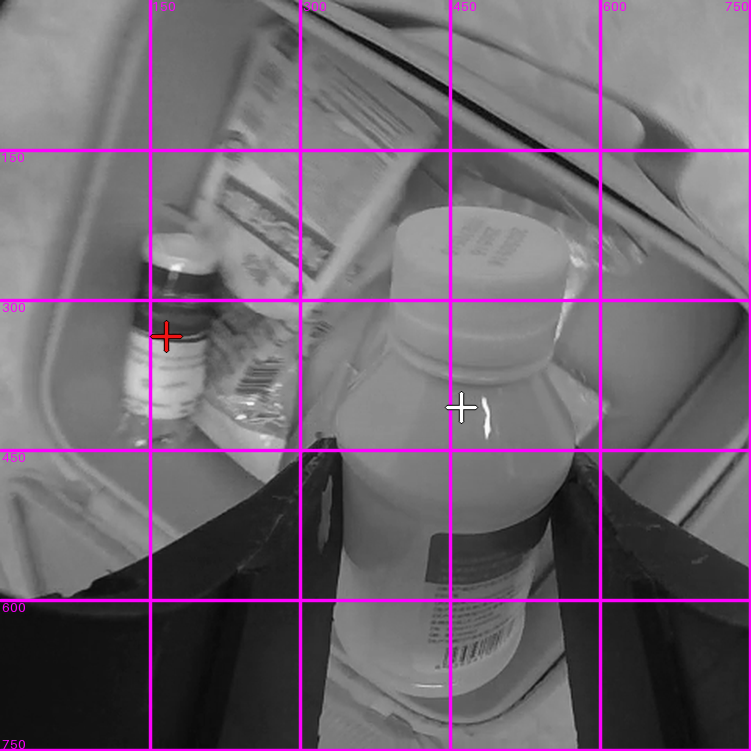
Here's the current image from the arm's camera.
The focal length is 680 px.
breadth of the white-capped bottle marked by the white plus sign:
0.042 metres
